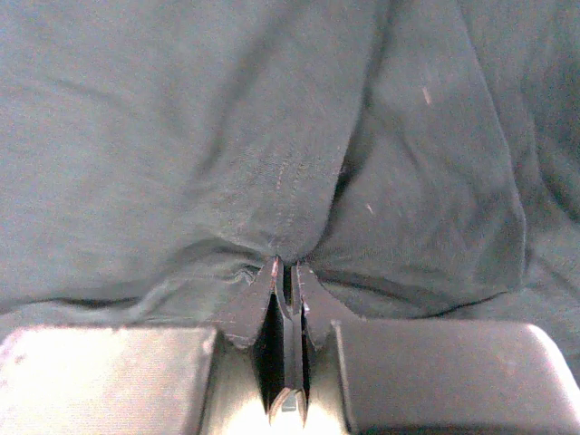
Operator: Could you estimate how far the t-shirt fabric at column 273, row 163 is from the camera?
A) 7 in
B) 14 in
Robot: A
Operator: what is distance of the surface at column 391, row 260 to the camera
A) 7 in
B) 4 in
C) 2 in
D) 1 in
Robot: A
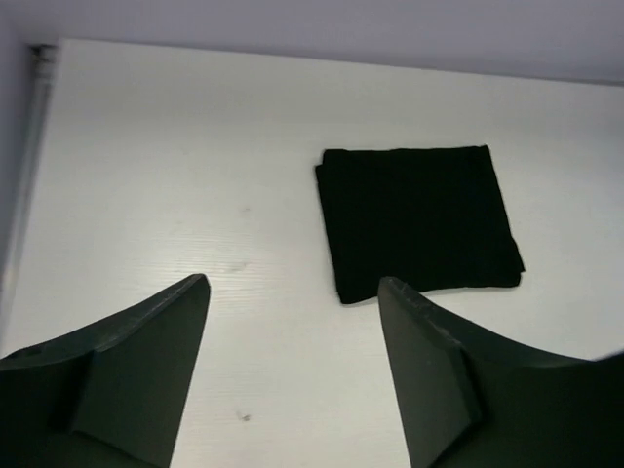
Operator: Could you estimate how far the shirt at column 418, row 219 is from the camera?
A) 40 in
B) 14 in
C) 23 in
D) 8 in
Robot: C
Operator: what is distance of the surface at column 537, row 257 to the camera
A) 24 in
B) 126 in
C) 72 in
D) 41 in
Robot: A
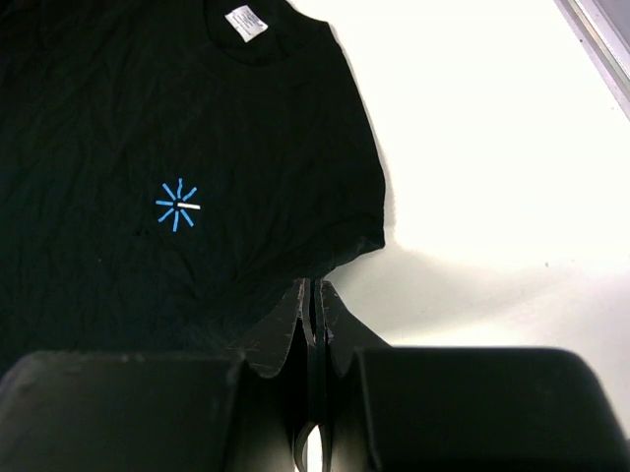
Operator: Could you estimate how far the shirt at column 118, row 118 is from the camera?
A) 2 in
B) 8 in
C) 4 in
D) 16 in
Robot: D
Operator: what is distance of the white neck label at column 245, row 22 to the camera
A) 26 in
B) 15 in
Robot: B
